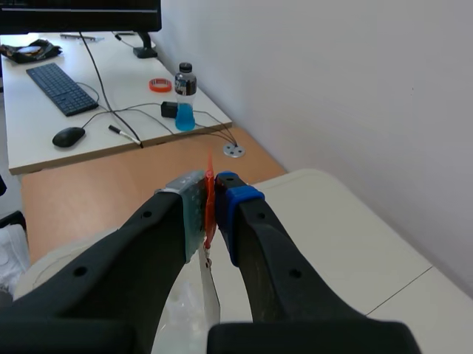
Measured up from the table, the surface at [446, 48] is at 25.8 centimeters.
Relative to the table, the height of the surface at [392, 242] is 0.0 centimeters.
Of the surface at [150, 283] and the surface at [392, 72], the surface at [392, 72] is lower.
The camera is 36.6 centimeters above the table.
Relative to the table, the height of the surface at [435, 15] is 29.7 centimeters.
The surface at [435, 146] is 10.6 centimeters above the table.
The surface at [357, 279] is 0.0 centimeters above the table.
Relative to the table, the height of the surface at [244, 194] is 29.4 centimeters.
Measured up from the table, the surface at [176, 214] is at 28.9 centimeters.
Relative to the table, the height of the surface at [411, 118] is 12.9 centimeters.
